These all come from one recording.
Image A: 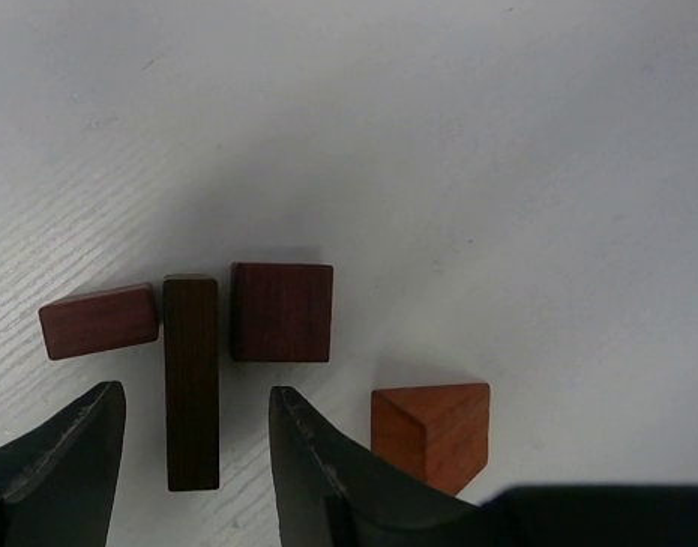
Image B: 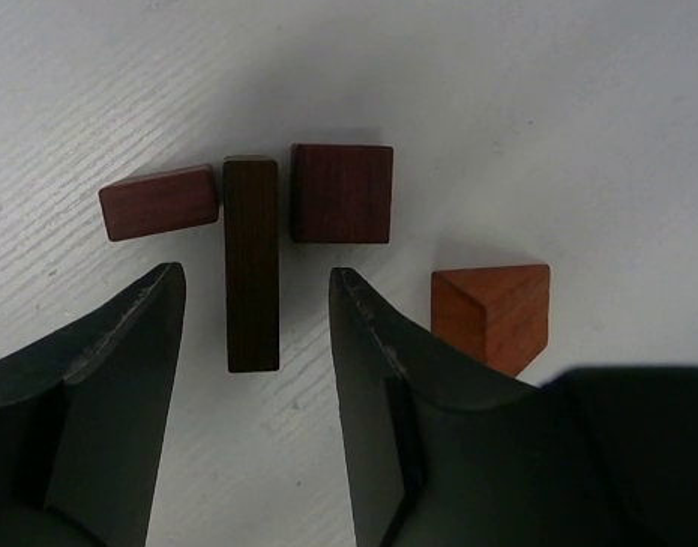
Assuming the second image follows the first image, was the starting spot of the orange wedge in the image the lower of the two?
Yes.
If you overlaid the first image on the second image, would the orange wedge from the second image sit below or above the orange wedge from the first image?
Above.
